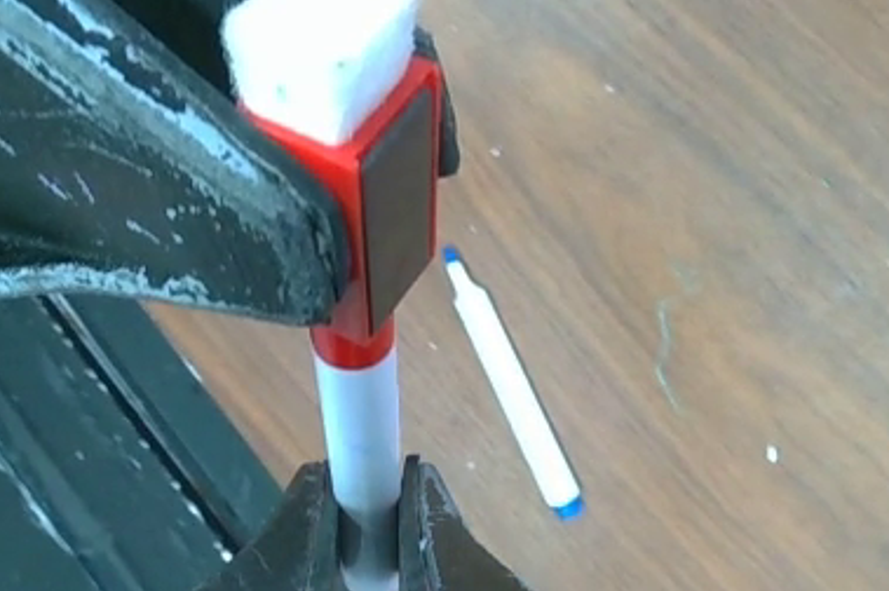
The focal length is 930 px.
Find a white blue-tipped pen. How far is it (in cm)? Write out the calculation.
Position in the image: (519, 404)
Edges: (446, 246), (572, 516)
Size in pixels = √((572 - 446)² + (516 - 246)²) = 298 px
Physical size ≈ 11.4 cm
Depth = focal length · physical size / size in pixels = 930 · 11.4 / 298 = 35.6 cm
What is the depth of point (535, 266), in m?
0.35
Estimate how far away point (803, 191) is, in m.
0.32
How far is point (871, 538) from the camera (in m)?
0.33
